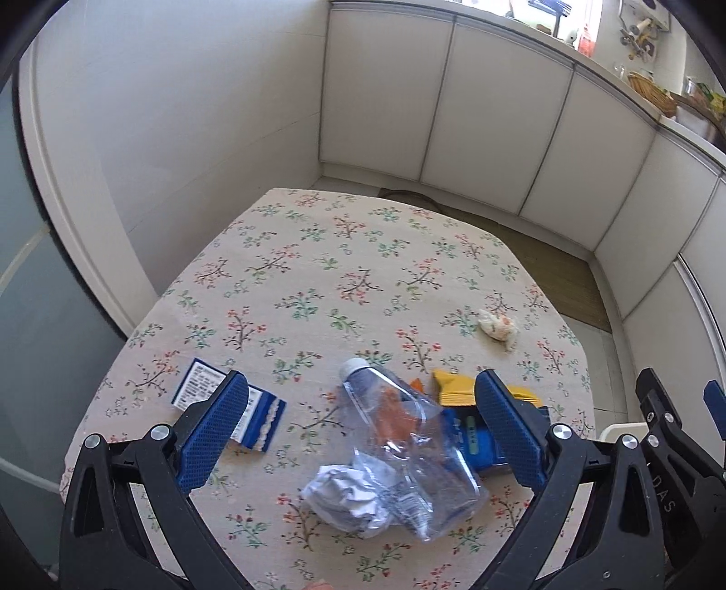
far object the spot at (223,89) vs the spot at (382,89): The spot at (382,89).
depth reading for the floral tablecloth located at (317,272): 14.2 inches.
nearer of the spot at (329,284) and the spot at (464,115): The spot at (329,284).
camera depth of the spot at (258,321): 12.1 inches.
